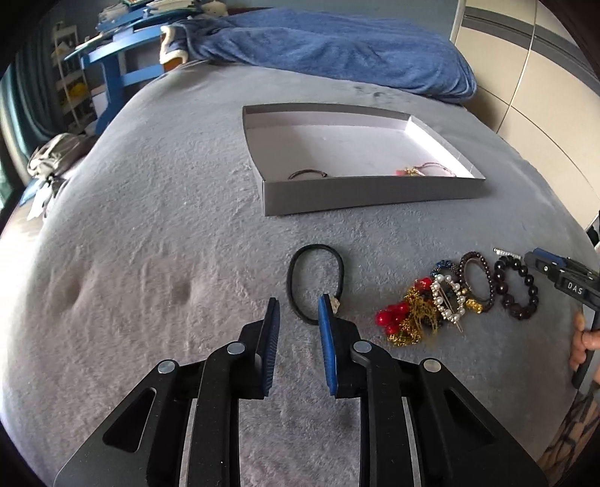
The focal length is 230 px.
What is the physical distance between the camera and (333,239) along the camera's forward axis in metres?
0.183

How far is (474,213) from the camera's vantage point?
23.4cm

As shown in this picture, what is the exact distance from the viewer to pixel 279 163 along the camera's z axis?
0.785ft

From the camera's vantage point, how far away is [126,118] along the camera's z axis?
301mm

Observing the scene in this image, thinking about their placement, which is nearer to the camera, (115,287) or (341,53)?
(115,287)

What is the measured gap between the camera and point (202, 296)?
0.141 m

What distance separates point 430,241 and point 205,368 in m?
0.207

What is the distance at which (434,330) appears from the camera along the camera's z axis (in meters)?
0.138

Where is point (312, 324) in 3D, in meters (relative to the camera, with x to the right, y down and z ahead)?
(0.008, 0.048, 0.138)

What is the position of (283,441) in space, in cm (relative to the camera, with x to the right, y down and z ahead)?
(-0.9, 10.5, 9.2)

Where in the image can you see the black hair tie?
[313,281]

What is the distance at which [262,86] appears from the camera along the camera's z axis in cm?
45.3

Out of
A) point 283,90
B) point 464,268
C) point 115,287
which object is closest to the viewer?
point 115,287

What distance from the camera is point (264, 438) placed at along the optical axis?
9.1 centimetres

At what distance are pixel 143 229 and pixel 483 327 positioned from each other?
300mm

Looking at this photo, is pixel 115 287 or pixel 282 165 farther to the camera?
pixel 282 165

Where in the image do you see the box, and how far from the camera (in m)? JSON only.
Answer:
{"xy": [368, 195], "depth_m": 0.195}

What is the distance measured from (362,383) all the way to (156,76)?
1.847m

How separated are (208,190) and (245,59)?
0.804 metres

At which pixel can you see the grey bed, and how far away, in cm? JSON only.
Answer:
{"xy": [150, 244], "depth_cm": 15.9}
